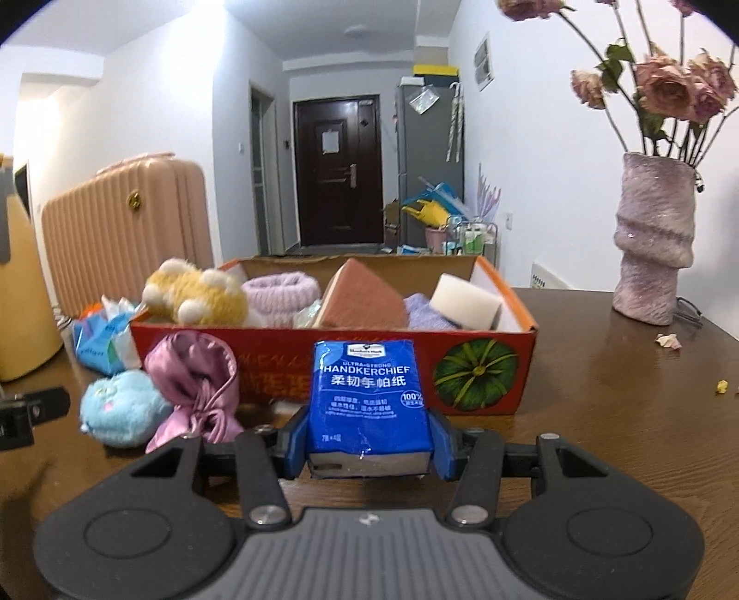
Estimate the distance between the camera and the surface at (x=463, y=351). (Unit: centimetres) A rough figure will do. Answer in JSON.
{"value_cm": 22}
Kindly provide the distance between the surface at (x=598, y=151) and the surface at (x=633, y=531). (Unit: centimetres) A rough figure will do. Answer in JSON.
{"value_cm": 107}
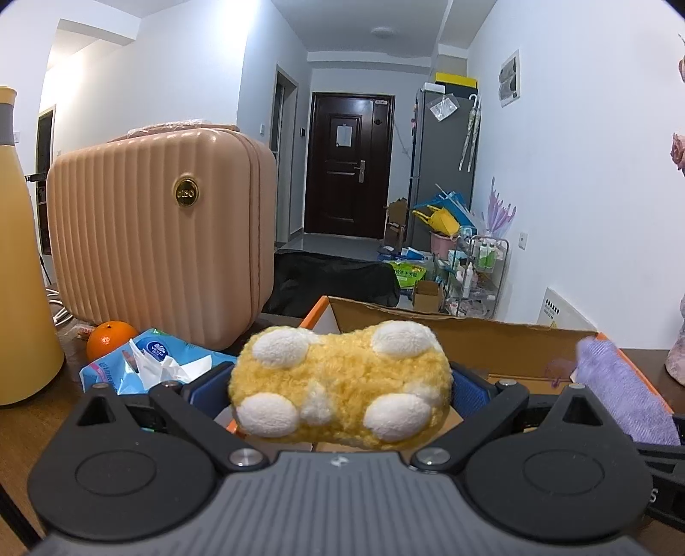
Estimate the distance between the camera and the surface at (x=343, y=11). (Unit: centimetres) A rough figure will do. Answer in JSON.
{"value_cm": 237}
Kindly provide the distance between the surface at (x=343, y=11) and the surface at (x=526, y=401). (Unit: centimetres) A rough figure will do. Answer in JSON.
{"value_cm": 364}
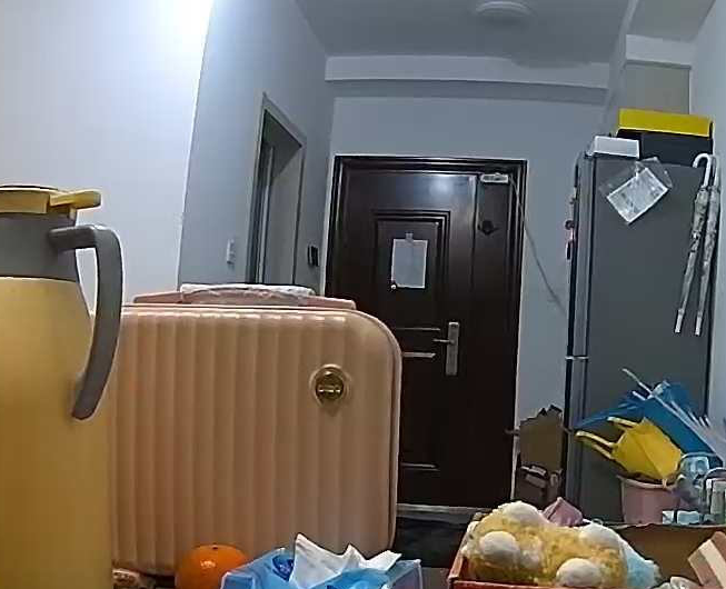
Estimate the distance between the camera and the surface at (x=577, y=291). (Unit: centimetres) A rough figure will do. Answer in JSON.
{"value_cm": 320}
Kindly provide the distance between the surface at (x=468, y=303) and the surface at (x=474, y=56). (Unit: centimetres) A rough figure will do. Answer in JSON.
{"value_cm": 148}
